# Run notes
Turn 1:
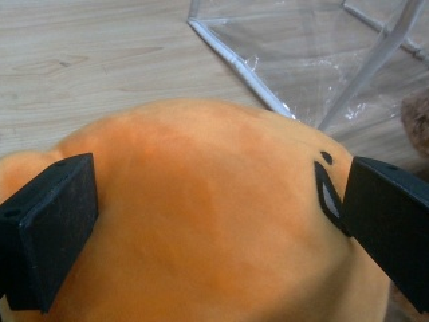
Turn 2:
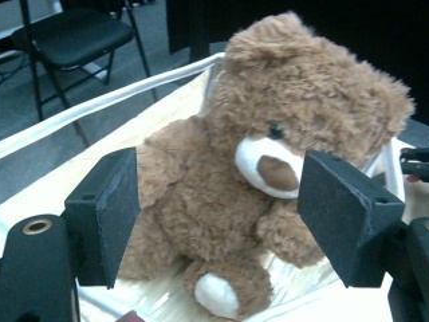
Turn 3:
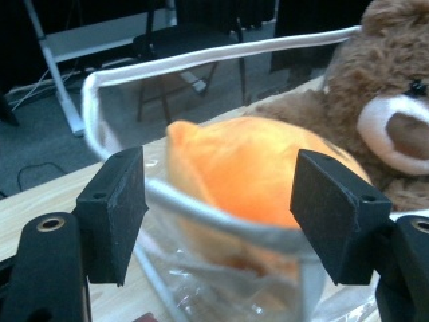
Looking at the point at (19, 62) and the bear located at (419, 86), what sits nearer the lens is the bear located at (419, 86).
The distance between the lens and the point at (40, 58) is 170.5 cm.
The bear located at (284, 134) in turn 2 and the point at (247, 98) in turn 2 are 3.7 cm apart.
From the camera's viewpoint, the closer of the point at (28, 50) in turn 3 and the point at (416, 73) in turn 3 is the point at (416, 73) in turn 3.
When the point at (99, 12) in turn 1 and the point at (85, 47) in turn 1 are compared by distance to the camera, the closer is the point at (85, 47) in turn 1.
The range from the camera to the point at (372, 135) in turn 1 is 26.4 cm.
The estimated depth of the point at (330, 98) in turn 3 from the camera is 24.5 cm.
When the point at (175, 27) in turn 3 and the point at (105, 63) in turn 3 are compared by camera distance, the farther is the point at (105, 63) in turn 3.
